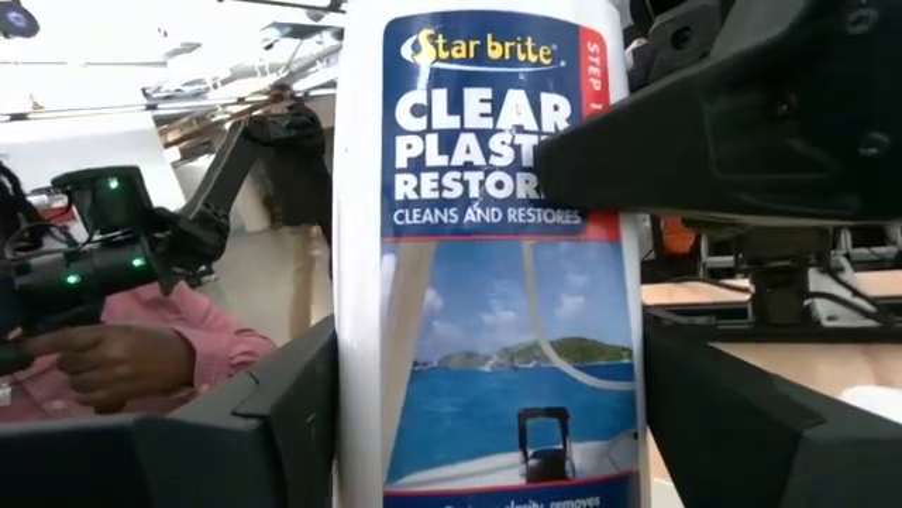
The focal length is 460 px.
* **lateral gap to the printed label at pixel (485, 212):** 0.4 centimetres to the left.
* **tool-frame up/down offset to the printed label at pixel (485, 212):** 3.2 centimetres up.
